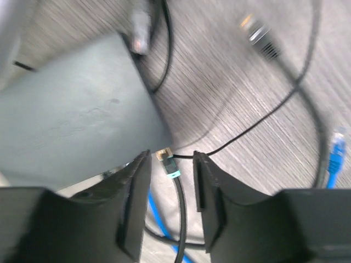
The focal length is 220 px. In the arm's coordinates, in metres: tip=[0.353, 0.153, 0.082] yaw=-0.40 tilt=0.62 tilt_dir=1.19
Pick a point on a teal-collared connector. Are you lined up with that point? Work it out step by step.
Teal-collared connector: pixel (171, 165)
Going straight down, the gripper lands at: (173, 141)
Gap right in the picture: about -0.002 m
Gap up in the picture: about -0.028 m
Picture right, in the arm's axes = (cos(yaw), sin(yaw)) = (cos(-0.40), sin(-0.40)) = (0.921, -0.389)
Picture up, in the arm's axes = (-sin(yaw), cos(yaw)) = (0.389, 0.921)
Move = gap right * picture right + gap up * picture up = -0.002 * (0.921, -0.389) + (-0.028) * (0.389, 0.921) = (-0.013, -0.025) m
Goal = tip + move = (0.353, 0.153) + (-0.013, -0.025) = (0.340, 0.128) m
Distance to move = sqrt((-0.013)^2 + (-0.025)^2) = 0.028 m
Lined up (within 0.02 m)? 0.028 >= 0.02, so no
